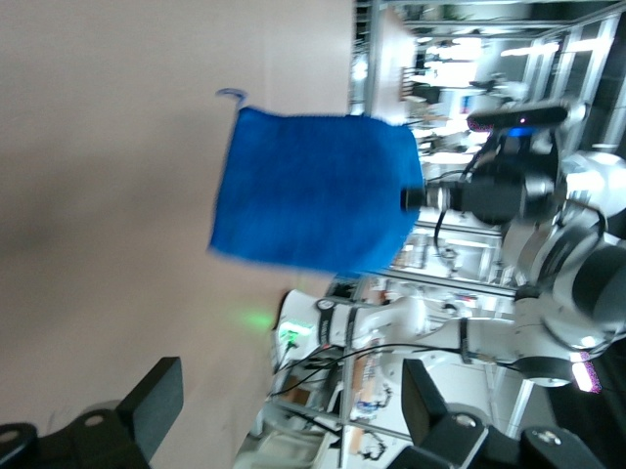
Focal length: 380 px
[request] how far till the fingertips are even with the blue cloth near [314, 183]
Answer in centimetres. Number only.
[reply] 16.0
